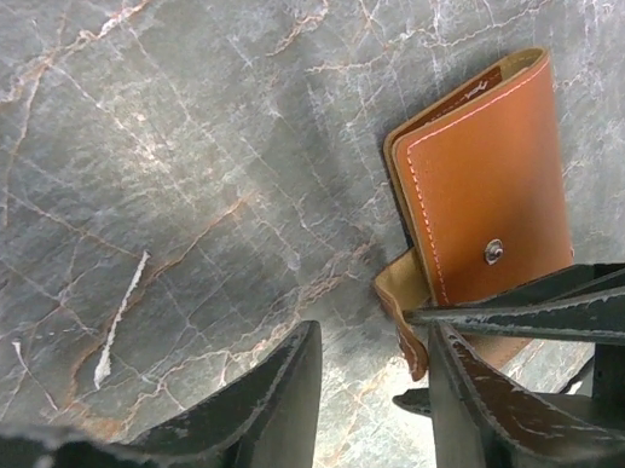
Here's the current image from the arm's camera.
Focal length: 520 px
### How far left/right must the TCP travel to sit in line with the small metal snap stud near column 493, row 248?
right: 4.2 cm

### To grab the brown card holder near column 472, row 154, do I steer left or right?
right

### How far forward along the gripper's pointing direction does the brown card holder near column 472, row 154 sit relative to the gripper's fingertips?
5.1 cm

### Along the approach axis only, how far from the fingertips to the small metal snap stud near column 493, row 248?
4.0 cm

